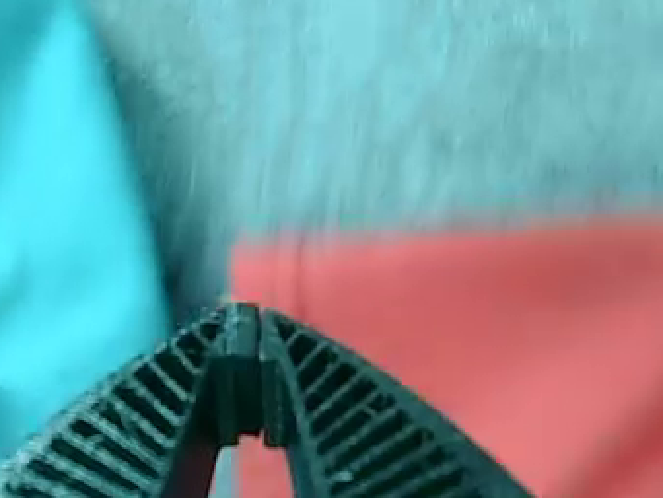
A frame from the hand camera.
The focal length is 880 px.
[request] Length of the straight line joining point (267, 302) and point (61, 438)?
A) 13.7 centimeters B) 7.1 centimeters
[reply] A
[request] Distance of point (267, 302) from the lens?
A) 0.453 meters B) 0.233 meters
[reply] B
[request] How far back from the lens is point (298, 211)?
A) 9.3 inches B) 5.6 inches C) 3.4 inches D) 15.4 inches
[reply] A
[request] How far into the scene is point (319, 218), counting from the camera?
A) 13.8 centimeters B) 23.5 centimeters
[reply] B
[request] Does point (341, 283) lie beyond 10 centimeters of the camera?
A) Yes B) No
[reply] A
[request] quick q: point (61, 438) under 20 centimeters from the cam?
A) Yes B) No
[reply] A
